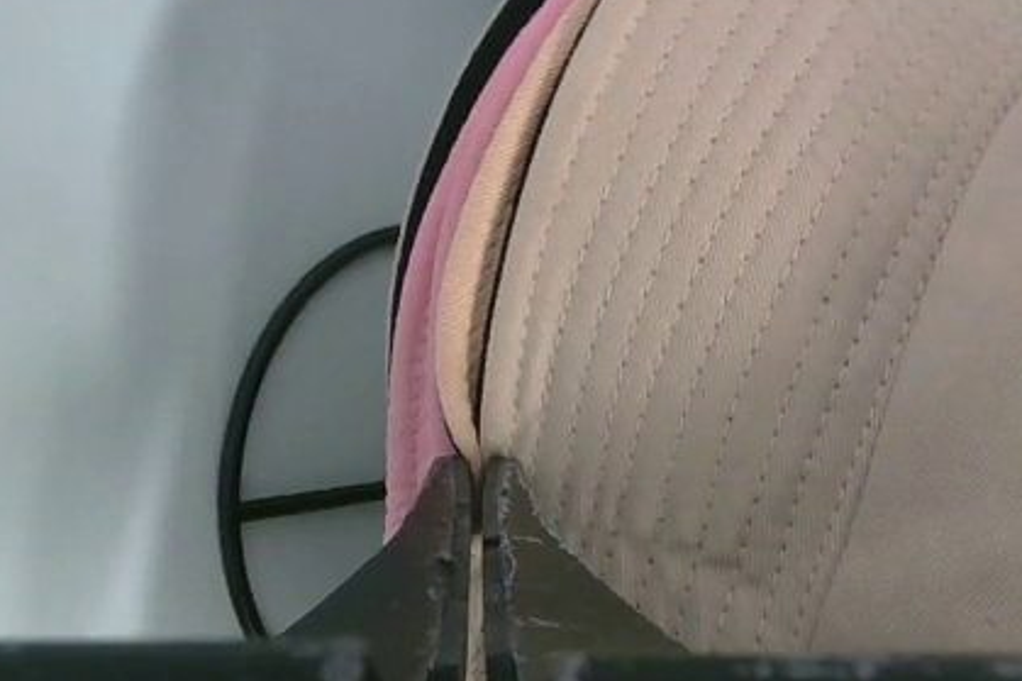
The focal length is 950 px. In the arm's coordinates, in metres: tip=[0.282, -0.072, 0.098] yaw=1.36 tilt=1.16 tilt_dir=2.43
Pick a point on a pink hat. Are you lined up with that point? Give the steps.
Pink hat: at (413, 384)
Where the gripper would land, going straight down: (472, 472)
Offset right in the picture ≈ -0.013 m
Offset up in the picture ≈ 0.014 m
Picture right, in the arm's axes = (cos(yaw), sin(yaw)) = (cos(1.36), sin(1.36)) = (0.209, 0.978)
Picture up, in the arm's axes = (-sin(yaw), cos(yaw)) = (-0.978, 0.209)
Move = offset right × picture right + offset up × picture up = -0.013 × (0.209, 0.978) + 0.014 × (-0.978, 0.209) = (-0.016, -0.010) m
Target = tip + move = (0.282, -0.072) + (-0.016, -0.010) = (0.266, -0.082) m
Distance to move = √((-0.016)² + (-0.010)²) = 0.019 m
Lined up (within 0.02 m)? 0.019 < 0.02, so yes
